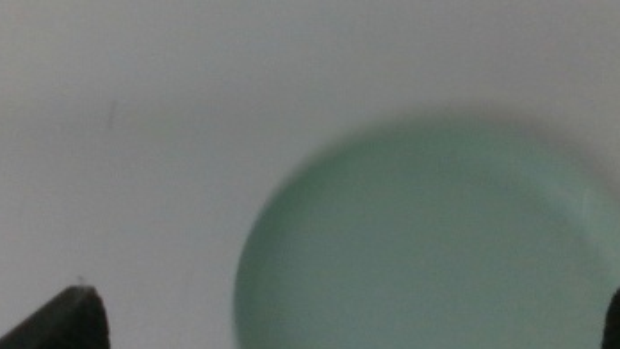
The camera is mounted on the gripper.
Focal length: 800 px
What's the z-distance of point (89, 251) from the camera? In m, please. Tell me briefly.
Depth: 0.391 meters.
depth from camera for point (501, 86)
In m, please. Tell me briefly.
About 0.420 meters from the camera.
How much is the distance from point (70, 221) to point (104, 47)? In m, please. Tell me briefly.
Close to 0.105 meters.
